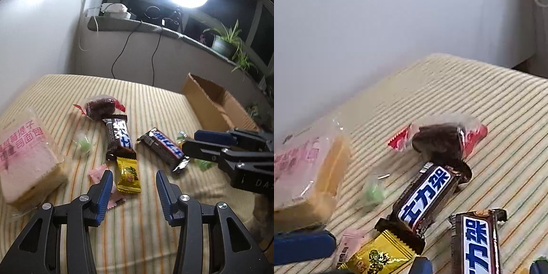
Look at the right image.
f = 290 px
**Question:** Work out how far the spot at pixel (347, 68) is from the spot at pixel (514, 126). [cm]
**Answer:** 27.4 cm.

**Question:** In terms of distance to the camera, which is greater: the spot at pixel (402, 224) or the spot at pixel (400, 150)?
**Answer:** The spot at pixel (400, 150).

**Question:** depth from camera for the spot at pixel (472, 40)
[cm]
**Answer:** 54.5 cm.

**Question:** Measure the straight-line distance from the spot at pixel (302, 202) to the spot at pixel (340, 106). [cm]
**Answer:** 21.5 cm.

**Question:** For this image, determine the depth of the spot at pixel (340, 106). [cm]
**Answer:** 41.3 cm.

**Question:** What's the camera depth reading for the spot at pixel (302, 202), in cm?
**Answer:** 22.0 cm.

**Question:** From this vantage point, how far off is the spot at pixel (347, 68), in cm?
**Answer:** 43.0 cm.

